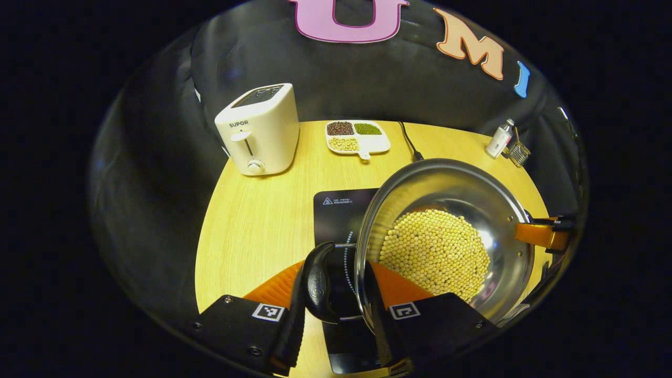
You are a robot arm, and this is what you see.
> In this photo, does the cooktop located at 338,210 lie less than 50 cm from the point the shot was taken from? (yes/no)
Yes.
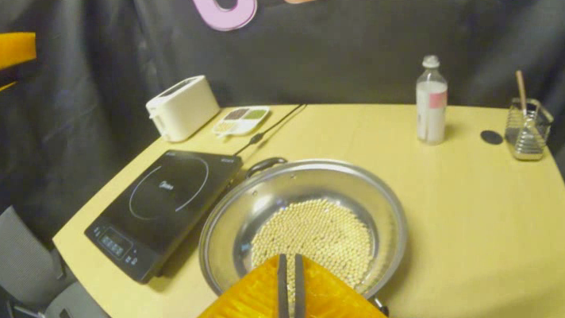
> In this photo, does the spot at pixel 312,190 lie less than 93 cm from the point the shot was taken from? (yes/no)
Yes.
